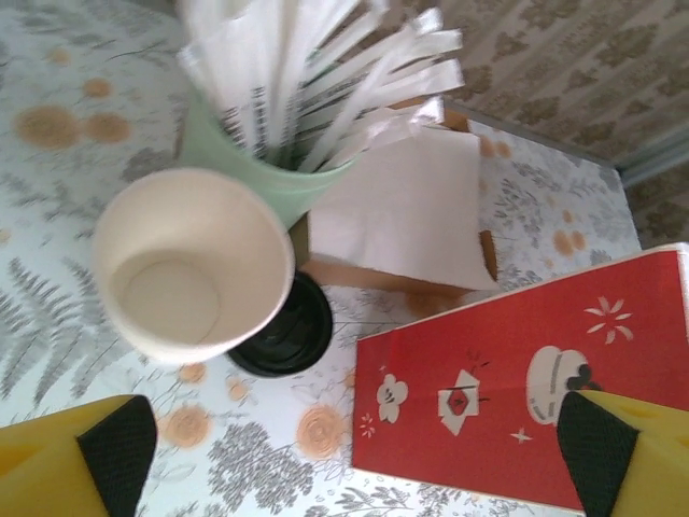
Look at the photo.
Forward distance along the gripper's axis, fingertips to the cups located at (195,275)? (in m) ~0.188 metres.
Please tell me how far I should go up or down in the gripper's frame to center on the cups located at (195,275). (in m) 0.065 metres down.
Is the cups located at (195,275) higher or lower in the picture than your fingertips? Higher.
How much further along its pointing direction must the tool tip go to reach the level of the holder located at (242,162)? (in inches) ~6.0 inches.
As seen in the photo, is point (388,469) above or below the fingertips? Below.
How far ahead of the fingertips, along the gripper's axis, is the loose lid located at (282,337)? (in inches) ~8.2 inches.
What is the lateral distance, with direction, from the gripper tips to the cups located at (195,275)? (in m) 0.109 metres to the left.
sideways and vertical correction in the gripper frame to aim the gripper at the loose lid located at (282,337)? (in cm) 5.6 centimetres to the left, 13.4 centimetres down.
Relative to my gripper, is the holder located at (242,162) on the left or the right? Left.
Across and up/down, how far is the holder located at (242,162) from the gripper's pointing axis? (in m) 0.058 metres to the left, 0.021 metres up.
